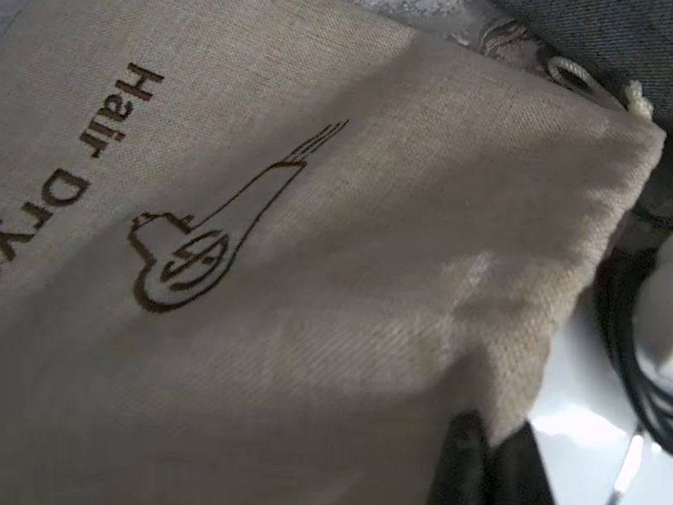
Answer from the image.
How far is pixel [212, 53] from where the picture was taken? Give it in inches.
7.9 inches or so.
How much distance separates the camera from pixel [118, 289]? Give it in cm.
Pixel [118, 289] sits about 18.2 centimetres away.
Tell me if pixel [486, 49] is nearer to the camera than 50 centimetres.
yes
